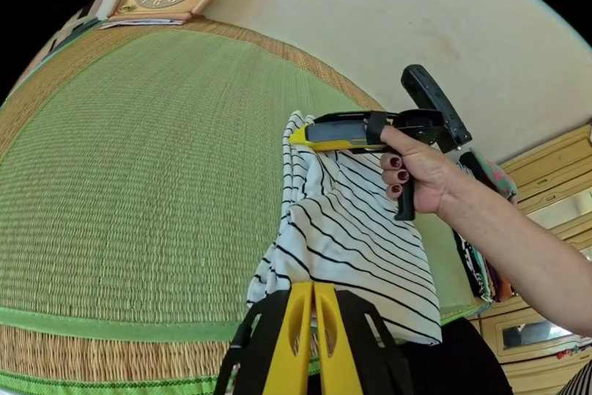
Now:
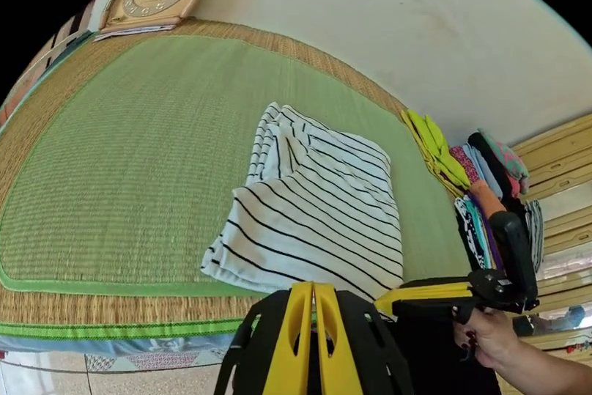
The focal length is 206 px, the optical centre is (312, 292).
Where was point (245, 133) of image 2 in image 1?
[273, 140]
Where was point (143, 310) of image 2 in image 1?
[169, 361]
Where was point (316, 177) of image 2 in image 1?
[351, 196]
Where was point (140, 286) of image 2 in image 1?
[161, 327]
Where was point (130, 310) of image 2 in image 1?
[149, 361]
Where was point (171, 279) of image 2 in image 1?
[207, 317]
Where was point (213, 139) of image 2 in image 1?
[240, 142]
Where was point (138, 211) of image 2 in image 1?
[152, 220]
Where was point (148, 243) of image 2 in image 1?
[168, 266]
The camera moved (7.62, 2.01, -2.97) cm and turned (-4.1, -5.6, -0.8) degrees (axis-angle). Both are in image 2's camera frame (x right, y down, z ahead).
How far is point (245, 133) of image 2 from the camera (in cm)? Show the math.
Same point in image 1: (273, 140)
Lens distortion: too large to triangulate
Depth ≈ 25.6 cm
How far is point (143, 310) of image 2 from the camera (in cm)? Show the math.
Same point in image 1: (169, 361)
Lens distortion: too large to triangulate
Depth ≈ 16.1 cm
